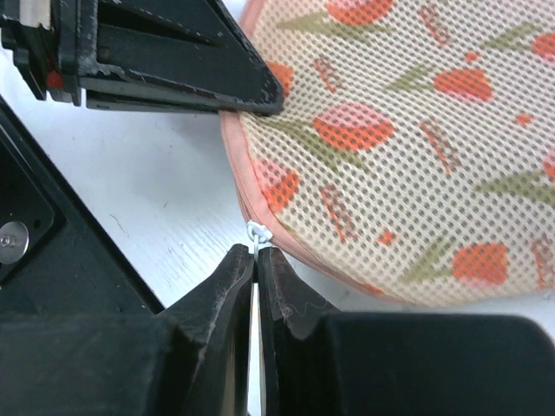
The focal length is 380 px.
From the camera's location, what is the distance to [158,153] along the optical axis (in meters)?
0.248

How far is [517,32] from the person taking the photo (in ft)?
0.554

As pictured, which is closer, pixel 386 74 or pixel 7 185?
pixel 386 74

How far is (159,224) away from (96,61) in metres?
0.131

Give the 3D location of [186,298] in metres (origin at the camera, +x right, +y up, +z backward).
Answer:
(-0.022, -0.022, -0.090)

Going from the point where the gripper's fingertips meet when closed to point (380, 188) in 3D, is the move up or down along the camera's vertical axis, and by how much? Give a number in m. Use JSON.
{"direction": "up", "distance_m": 0.025}

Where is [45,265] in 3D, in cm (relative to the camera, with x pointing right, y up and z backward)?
(-15.8, -3.9, -24.8)

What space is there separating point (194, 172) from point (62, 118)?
0.402 ft

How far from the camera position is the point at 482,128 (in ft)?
0.483

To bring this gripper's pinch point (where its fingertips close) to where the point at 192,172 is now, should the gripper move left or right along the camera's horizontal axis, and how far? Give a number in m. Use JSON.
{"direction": "left", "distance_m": 0.045}

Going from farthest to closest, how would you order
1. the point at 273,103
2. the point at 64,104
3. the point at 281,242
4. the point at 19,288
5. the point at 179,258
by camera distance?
the point at 64,104
the point at 19,288
the point at 179,258
the point at 273,103
the point at 281,242

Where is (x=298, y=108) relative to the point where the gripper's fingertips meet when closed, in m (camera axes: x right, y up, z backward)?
(0.018, 0.061, -0.013)

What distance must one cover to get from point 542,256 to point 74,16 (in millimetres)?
178

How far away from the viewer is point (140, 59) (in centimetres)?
12.9

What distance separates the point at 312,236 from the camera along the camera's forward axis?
13.6 cm

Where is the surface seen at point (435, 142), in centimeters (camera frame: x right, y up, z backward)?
(5.9, 2.5, -14.3)

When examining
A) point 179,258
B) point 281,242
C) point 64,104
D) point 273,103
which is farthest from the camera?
point 64,104

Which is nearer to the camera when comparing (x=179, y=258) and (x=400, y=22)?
(x=400, y=22)

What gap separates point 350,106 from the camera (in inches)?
6.09

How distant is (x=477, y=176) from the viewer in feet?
0.461

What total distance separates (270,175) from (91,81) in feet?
0.230

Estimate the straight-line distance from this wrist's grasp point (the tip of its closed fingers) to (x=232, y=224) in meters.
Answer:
0.079

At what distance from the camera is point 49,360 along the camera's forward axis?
3.0cm

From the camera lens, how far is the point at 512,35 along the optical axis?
169 millimetres

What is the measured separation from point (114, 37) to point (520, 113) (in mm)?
155

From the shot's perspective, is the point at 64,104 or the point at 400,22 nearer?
the point at 400,22

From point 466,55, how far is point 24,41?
17.2 cm
